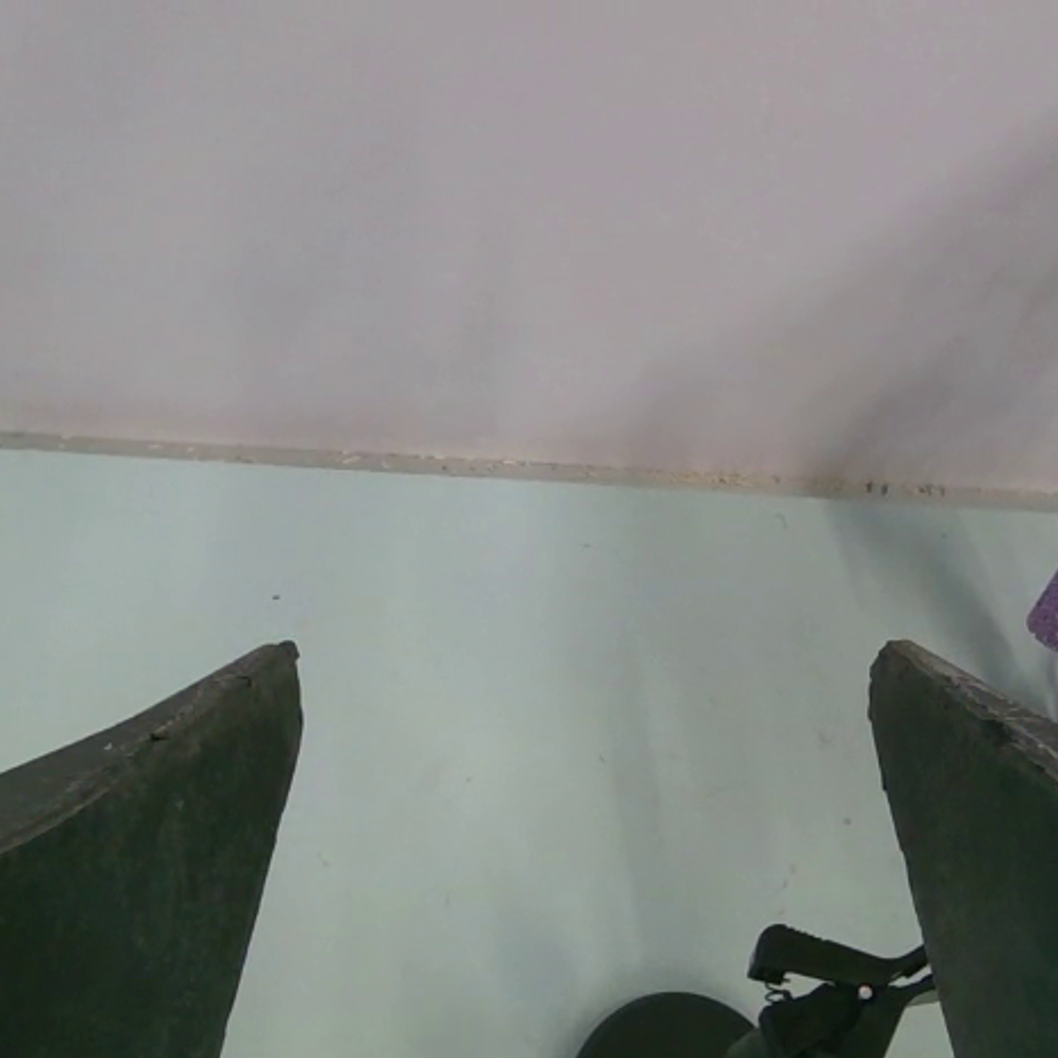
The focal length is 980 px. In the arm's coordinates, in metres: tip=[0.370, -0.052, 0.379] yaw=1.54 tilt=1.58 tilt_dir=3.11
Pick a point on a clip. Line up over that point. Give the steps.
Clip: at (829, 972)
Going straight down, the gripper lands: below the picture
Offset right in the picture: about 0.092 m
Offset up in the picture: about 0.005 m
Picture right, in the arm's axes = (cos(yaw), sin(yaw)) = (cos(1.54), sin(1.54)) = (0.031, 1.000)
Picture up, in the arm's axes = (-sin(yaw), cos(yaw)) = (-1.000, 0.031)
Move = offset right * picture right + offset up * picture up = 0.092 * (0.031, 1.000) + 0.005 * (-1.000, 0.031) = (-0.002, 0.092) m
Target = tip + move = (0.370, -0.052) + (-0.002, 0.092) = (0.368, 0.040) m
Distance to move = sqrt((-0.002)^2 + 0.092^2) = 0.092 m
Lined up before moving (within 0.02 m)? 0.092 >= 0.02, so no
